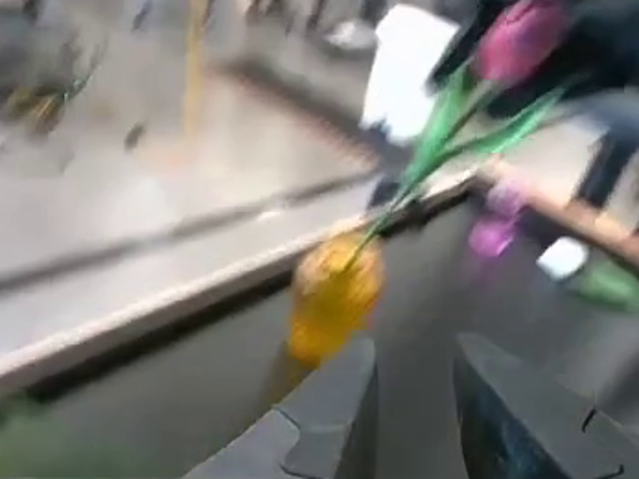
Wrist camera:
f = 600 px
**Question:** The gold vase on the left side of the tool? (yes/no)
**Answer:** Yes

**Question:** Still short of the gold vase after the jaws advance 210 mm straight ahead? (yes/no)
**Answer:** Yes

